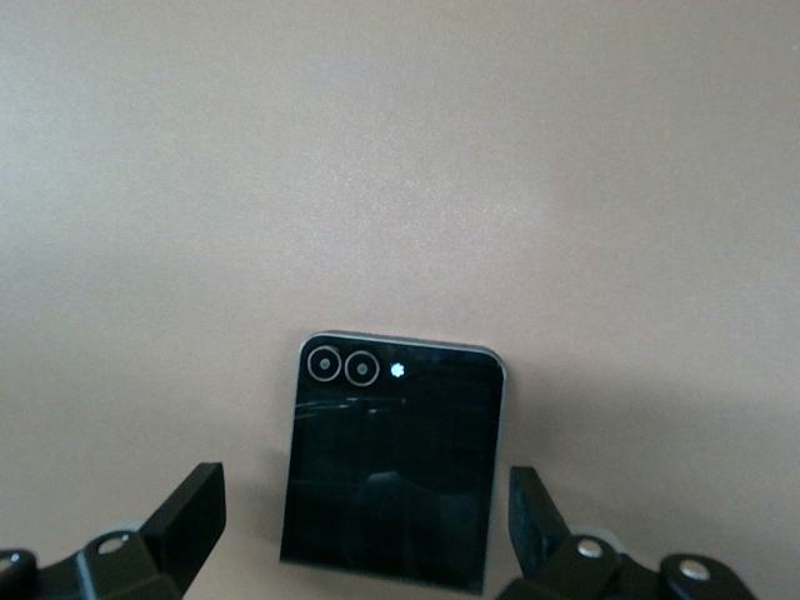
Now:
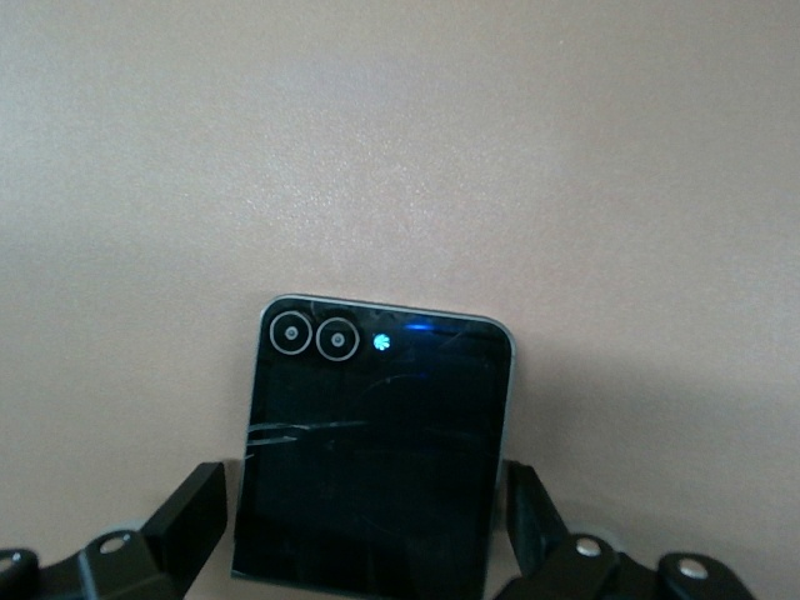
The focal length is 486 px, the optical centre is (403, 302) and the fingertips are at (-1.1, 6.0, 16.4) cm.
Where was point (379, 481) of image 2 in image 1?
[397, 483]
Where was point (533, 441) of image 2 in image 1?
[530, 443]
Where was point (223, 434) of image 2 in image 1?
[267, 446]
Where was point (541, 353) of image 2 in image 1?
[533, 374]
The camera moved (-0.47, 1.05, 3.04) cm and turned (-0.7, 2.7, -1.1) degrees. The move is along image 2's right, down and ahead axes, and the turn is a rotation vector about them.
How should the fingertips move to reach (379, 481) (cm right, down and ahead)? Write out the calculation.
Match in image 1: (397, 483)
Lens distortion: small
Without the rotation = (397, 483) rotated by (0.7, -2.7, 1.1) degrees = (371, 476)
Parallax in x = 371 - 379 = -8 px, too small to triangulate
Estimated depth ≈ 13.9 cm
Right of the camera = (x - centre x) × depth / focal length = (379 - 403) × 13.9 / 486 = -0.7 cm
Down from the camera = (y - centre y) × depth / focal length = (481 - 302) × 13.9 / 486 = 5.1 cm
Offset = (right, down, depth) - fingertips = (-0.7, 5.1, 13.9) - (-1.1, 6.0, 16.4) = (0.4, -0.9, -2.5) cm
Between the fingers? maybe
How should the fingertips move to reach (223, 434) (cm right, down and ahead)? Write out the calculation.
Match in image 1: (267, 446)
Lens distortion: small
Without the rotation = (267, 446) rotated by (0.7, -2.7, 1.1) degrees = (240, 439)
Parallax in x = 240 - 223 = 17 px
Pixels from centre = 240 - 403 = -163 px
Depth = (focal length × move right - pixels from centre × move ahead) / parallax = (486 × (-0.47) - (-163) × 3.04) / 17 = (-228.42 - (-495.52)) / 17 = 267.1 / 17 = 15.7 cm
Right of the camera = (x - centre x) × depth / focal length = (223 - 403) × 15.7 / 486 = -5.8 cm
Down from the camera = (y - centre y) × depth / focal length = (434 - 302) × 15.7 / 486 = 4.3 cm
Offset = (right, down, depth) - fingertips = (-5.8, 4.3, 15.7) - (-1.1, 6.0, 16.4) = (-4.7, -1.7, -0.7) cm
Between the fingers? maybe
